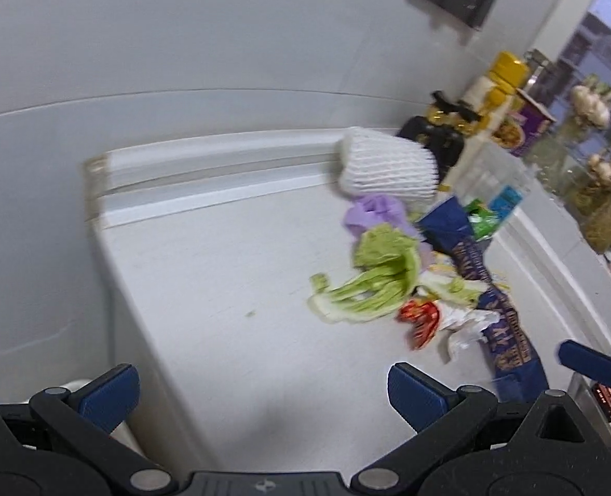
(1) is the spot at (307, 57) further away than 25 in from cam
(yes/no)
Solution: no
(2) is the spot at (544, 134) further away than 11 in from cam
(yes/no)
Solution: yes
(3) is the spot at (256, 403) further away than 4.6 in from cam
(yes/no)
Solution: yes
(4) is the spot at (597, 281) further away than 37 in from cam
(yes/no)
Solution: no
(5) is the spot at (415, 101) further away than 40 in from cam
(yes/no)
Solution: no
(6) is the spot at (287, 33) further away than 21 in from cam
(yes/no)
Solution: no
